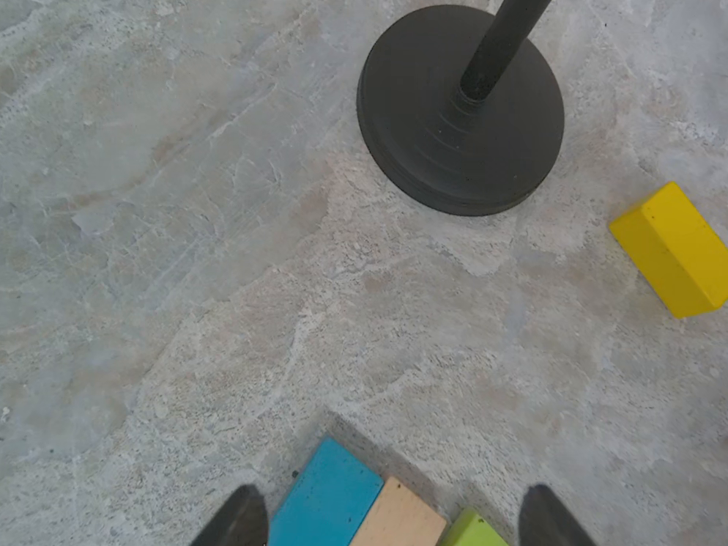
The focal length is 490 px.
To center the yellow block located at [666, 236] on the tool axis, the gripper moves 13.0 centimeters to the right and 2.5 centimeters down.
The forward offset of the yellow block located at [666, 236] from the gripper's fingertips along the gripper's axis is 14.4 centimeters.
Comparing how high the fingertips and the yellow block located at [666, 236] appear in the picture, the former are lower.
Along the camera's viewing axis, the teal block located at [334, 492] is 18.7 centimeters out.
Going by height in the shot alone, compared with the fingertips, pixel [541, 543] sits lower.
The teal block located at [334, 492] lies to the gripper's left.
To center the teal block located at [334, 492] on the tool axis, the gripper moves 2.3 centimeters to the left and 8.3 centimeters down.
